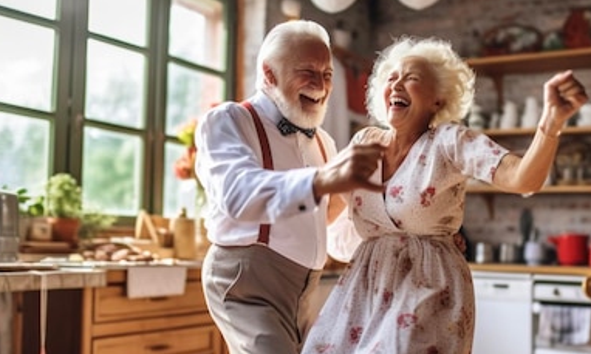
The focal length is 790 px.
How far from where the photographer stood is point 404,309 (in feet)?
5.42

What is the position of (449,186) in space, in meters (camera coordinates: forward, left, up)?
(1.75, -0.34, -0.02)

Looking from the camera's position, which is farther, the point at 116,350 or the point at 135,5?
the point at 135,5

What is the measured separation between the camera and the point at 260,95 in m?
2.12

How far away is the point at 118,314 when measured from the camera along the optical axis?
349 centimetres

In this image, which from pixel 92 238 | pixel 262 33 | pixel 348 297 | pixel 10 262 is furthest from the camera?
pixel 262 33

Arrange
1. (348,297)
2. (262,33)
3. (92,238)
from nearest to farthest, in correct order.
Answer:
(348,297) → (92,238) → (262,33)

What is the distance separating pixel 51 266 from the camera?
315 centimetres

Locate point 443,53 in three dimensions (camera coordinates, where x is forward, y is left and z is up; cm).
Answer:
(193, -36, 30)

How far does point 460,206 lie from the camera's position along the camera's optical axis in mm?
1812

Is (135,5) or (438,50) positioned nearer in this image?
(438,50)

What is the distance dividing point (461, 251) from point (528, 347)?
2870mm

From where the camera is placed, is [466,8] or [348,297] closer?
[348,297]

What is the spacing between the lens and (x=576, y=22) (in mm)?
5083

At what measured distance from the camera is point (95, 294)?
3.39 meters

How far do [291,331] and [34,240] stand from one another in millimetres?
2124

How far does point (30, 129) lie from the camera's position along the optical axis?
13.1 ft

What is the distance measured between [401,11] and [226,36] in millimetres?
1536

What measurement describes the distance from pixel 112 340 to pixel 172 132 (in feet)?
5.21

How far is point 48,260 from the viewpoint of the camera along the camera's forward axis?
3590 mm

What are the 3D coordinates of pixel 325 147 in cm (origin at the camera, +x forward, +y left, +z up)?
(226, -9, 8)

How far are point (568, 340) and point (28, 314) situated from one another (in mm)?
2778

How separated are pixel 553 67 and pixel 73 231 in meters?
3.25
